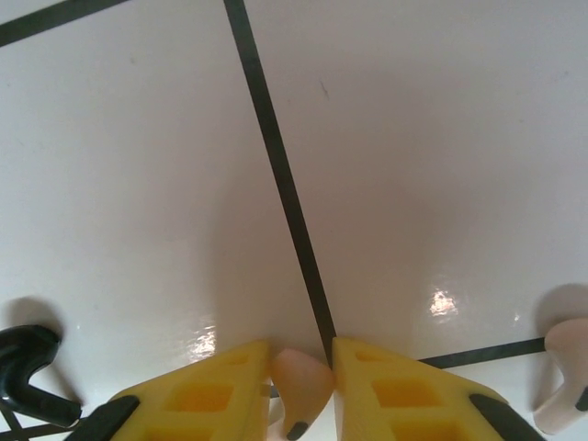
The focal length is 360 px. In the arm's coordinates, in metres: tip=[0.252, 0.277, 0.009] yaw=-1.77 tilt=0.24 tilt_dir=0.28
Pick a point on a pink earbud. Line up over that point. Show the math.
Pink earbud: at (302, 390)
Going straight down, the gripper lands at: (301, 358)
Gap right in the picture ≈ 0.000 m
Gap up in the picture ≈ -0.007 m
Picture right, in the arm's axes = (cos(yaw), sin(yaw)) = (cos(-1.77), sin(-1.77)) = (-0.198, -0.980)
Picture up, in the arm's axes = (-sin(yaw), cos(yaw)) = (0.980, -0.198)
Move = gap right · picture right + gap up · picture up = 0.000 · (-0.198, -0.980) + (-0.007) · (0.980, -0.198) = (-0.007, 0.001) m
Goal = tip + move = (0.252, 0.277) + (-0.007, 0.001) = (0.245, 0.278) m
Distance to move = √((-0.007)² + 0.001²) = 0.007 m
Already lined up (within 0.02 m)? 0.007 < 0.02, so yes
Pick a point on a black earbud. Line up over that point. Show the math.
Black earbud: at (28, 368)
Going straight down, the gripper lands at: (301, 358)
Gap right in the picture ≈ -0.070 m
Gap up in the picture ≈ -0.002 m
Picture right, in the arm's axes = (cos(yaw), sin(yaw)) = (cos(-1.77), sin(-1.77)) = (-0.198, -0.980)
Picture up, in the arm's axes = (-sin(yaw), cos(yaw)) = (0.980, -0.198)
Move = gap right · picture right + gap up · picture up = -0.070 · (-0.198, -0.980) + (-0.002) · (0.980, -0.198) = (0.012, 0.069) m
Goal = tip + move = (0.252, 0.277) + (0.012, 0.069) = (0.264, 0.346) m
Distance to move = √(0.012² + 0.069²) = 0.070 m
Already lined up (within 0.02 m)? 0.070 ≥ 0.02, so no
